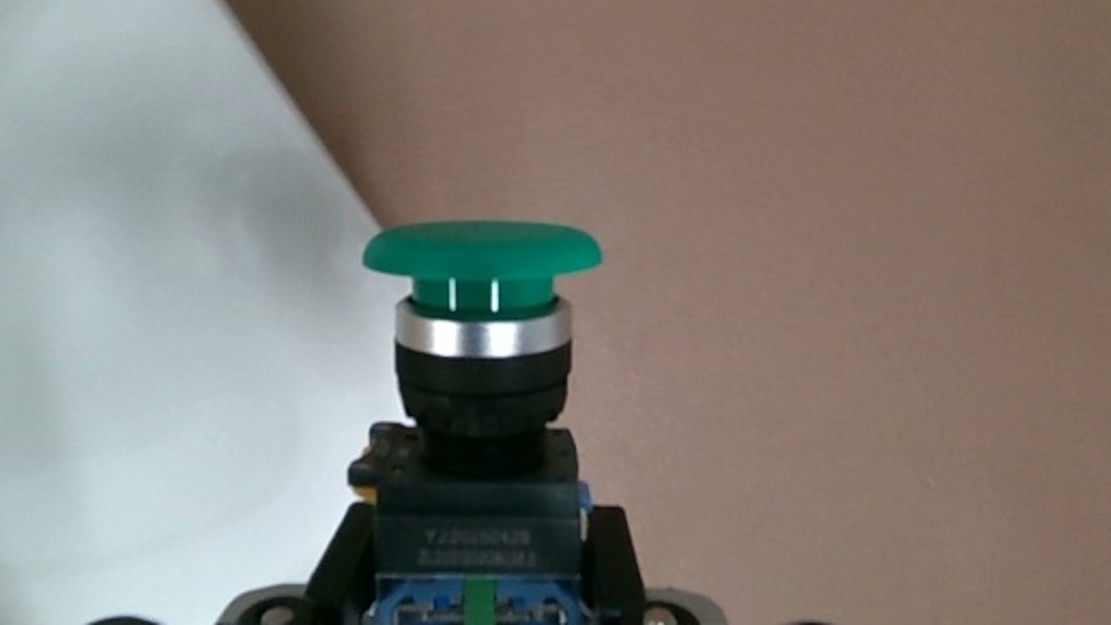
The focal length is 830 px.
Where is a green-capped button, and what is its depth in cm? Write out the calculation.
Location: (471, 269)
Endpoints: (372, 269), (585, 269)
Span in pixels = 585 - 372 = 213 px
Physical span ≈ 3.3 cm
Distance from the camera = focal length * physical span / span in pixels = 830 * 3.3 / 213 = 12.9 cm
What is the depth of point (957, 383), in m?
0.399
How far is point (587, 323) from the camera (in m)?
0.371
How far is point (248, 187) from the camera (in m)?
0.284
